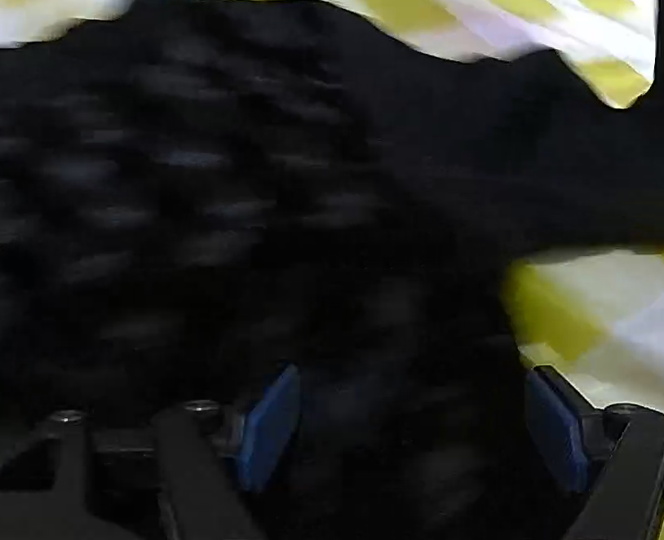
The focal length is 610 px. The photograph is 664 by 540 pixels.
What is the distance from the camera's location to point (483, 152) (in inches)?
9.60

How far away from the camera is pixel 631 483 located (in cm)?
7.2

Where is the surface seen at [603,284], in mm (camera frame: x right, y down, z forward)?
(107, 6, 224)

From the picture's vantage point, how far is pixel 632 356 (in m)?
0.204

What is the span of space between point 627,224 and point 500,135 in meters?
0.067

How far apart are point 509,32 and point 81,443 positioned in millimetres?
381

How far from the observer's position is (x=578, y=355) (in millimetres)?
213

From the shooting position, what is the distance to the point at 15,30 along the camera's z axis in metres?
0.299

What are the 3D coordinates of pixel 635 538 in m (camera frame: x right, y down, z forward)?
(0.034, 0.032, 0.060)

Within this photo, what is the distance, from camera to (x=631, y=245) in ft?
0.781

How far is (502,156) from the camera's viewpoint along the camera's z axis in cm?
24.2

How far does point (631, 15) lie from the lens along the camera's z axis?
0.445 m

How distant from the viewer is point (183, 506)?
0.244 ft

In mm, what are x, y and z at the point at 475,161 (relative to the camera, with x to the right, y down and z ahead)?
(58, -44, 241)
